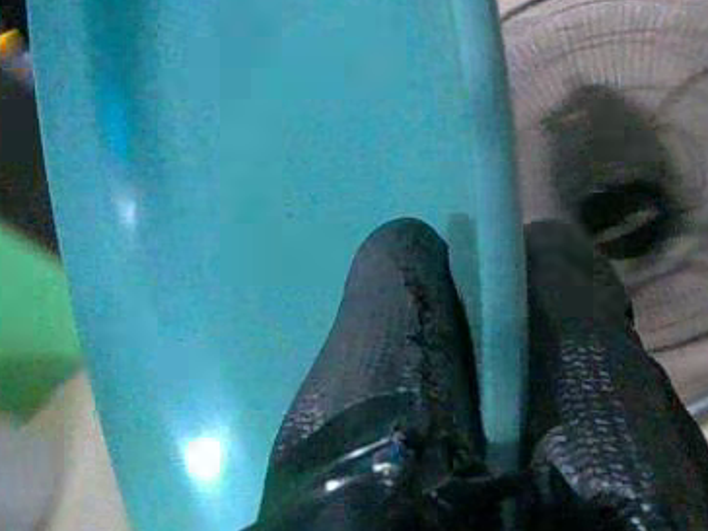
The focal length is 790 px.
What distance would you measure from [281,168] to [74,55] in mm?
88

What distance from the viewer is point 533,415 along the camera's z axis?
0.066 m

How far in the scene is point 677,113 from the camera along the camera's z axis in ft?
2.566

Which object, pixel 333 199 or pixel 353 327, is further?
pixel 333 199

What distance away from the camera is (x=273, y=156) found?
15.6 cm

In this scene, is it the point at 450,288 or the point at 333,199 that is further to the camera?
the point at 333,199

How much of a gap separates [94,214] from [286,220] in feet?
0.281

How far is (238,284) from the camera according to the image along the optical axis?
0.190 m

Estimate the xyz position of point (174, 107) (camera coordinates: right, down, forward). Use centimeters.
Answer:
(-4.5, -3.9, 19.6)

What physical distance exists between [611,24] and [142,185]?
68.9cm

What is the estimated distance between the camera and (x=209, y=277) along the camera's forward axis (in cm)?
20.1

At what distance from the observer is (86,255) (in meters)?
0.223

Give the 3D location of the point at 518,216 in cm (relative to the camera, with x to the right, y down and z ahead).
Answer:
(1.3, -0.4, 6.3)

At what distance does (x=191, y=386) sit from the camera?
0.686 ft

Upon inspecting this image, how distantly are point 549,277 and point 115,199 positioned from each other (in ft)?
0.548

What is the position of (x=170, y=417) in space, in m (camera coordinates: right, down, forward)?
(-0.047, 0.038, 0.210)

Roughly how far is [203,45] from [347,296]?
110 millimetres

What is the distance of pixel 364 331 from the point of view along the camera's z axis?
72mm

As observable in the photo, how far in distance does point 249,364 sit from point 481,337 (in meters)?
0.129

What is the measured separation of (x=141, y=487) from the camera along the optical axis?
207 millimetres

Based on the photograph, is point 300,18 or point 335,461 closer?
point 335,461
